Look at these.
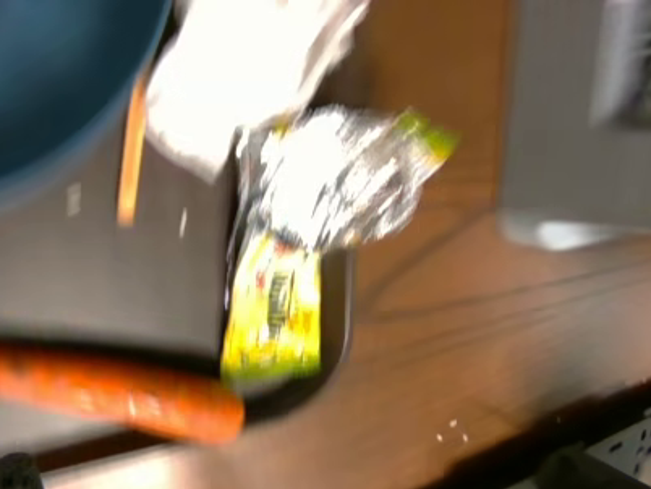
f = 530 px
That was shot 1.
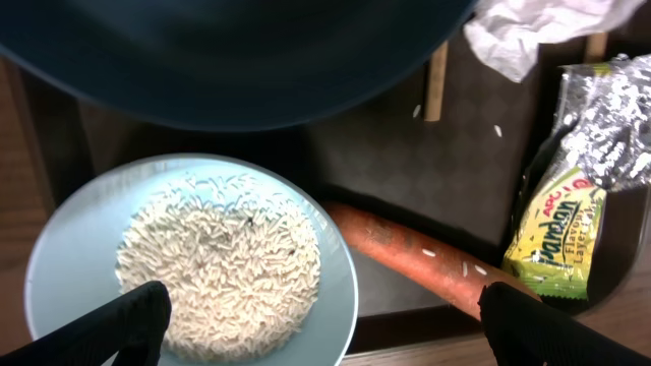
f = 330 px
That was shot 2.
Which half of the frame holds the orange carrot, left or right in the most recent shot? Right
